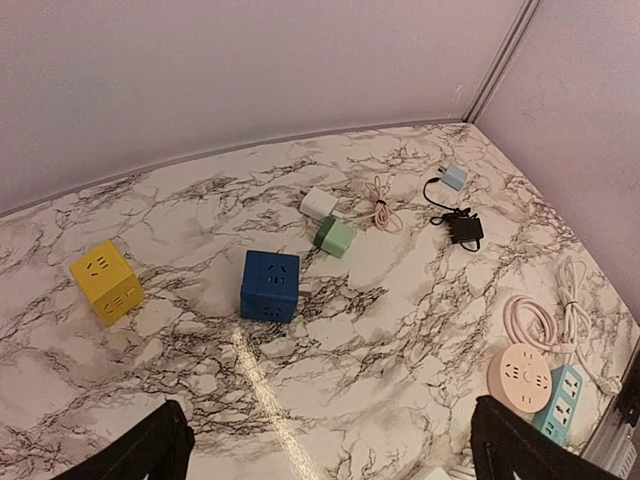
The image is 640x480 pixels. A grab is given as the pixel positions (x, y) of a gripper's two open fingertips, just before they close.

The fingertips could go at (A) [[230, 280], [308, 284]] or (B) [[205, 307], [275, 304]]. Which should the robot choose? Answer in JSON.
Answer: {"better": "A", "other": "finger_hits_object"}

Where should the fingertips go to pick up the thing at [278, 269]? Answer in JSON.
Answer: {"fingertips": [[233, 285], [303, 293]]}

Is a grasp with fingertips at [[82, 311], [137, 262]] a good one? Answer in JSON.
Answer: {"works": true}

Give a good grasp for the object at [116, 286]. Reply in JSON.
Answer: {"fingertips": [[73, 286], [144, 280]]}

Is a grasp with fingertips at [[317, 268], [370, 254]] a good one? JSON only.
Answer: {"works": false, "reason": "slips"}

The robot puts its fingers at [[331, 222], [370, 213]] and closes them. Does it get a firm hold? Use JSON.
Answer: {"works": false, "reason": "finger_hits_object"}

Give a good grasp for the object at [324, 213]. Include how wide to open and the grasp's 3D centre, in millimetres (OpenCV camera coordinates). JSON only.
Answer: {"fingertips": [[307, 227], [350, 219]], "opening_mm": 68, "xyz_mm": [5, -33, 480]}

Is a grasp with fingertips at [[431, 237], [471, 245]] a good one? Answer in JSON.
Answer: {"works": false, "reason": "finger_hits_object"}

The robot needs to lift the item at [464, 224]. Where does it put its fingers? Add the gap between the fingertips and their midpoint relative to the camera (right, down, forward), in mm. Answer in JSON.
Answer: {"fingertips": [[451, 207], [467, 249]], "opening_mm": 89, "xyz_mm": [223, -32, 538]}

